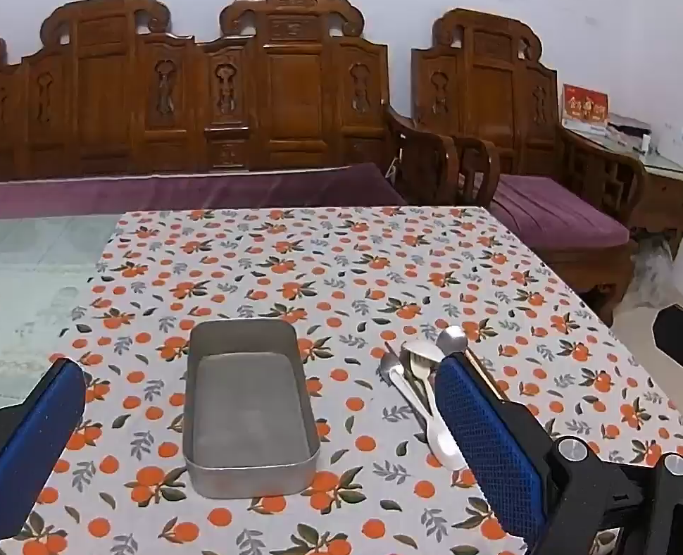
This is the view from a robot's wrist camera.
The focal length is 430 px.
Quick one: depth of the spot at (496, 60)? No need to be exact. 153 centimetres
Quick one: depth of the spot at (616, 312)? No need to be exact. 156 centimetres
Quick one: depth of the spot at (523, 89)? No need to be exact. 159 centimetres
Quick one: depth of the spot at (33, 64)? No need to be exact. 118 centimetres
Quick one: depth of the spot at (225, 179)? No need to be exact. 136 centimetres
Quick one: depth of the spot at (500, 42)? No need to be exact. 151 centimetres
